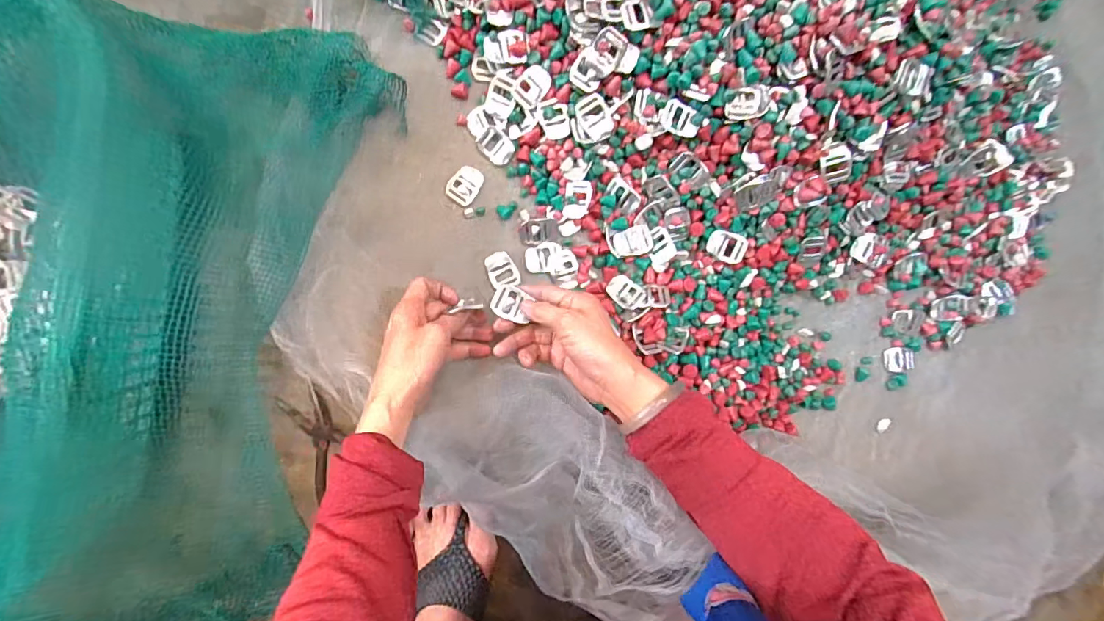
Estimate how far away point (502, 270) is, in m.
0.479
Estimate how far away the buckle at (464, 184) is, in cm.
48.6
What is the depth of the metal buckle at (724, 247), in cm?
49.7
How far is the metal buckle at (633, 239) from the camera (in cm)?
49.0
